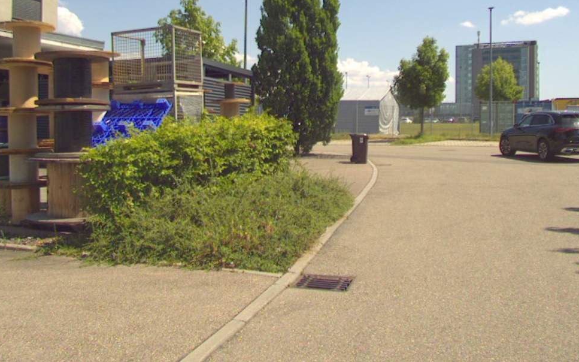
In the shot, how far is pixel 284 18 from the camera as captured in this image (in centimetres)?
2179

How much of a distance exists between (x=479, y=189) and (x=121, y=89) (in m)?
7.03

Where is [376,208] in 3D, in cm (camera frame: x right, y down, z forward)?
(137, 41, 959)

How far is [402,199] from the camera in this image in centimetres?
1084

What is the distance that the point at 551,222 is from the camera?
27.0 ft

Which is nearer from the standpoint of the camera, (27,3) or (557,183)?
(557,183)

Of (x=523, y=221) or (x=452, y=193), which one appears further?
(x=452, y=193)

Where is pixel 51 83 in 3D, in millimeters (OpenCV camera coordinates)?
(-3707, -1467, 9020)

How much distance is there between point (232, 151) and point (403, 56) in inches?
1122

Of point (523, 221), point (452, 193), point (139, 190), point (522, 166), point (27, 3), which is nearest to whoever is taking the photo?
point (139, 190)

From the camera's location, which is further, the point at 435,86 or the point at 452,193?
the point at 435,86

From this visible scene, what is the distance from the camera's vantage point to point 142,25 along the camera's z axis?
29.6 ft

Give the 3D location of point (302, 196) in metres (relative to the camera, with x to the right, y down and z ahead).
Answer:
(0.17, 0.21, 8.65)

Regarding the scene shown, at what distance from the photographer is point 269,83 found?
2217cm

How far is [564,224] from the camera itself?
8.03 metres

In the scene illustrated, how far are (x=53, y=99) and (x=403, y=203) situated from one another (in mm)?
5876

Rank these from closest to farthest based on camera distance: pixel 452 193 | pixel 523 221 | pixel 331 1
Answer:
pixel 523 221, pixel 452 193, pixel 331 1

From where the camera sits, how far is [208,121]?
27.2ft

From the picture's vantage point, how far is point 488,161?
19.0 meters

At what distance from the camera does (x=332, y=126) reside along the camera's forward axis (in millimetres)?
23171

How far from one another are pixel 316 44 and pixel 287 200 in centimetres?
1522

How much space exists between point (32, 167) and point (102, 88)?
2.17 metres

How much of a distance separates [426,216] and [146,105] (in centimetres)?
450
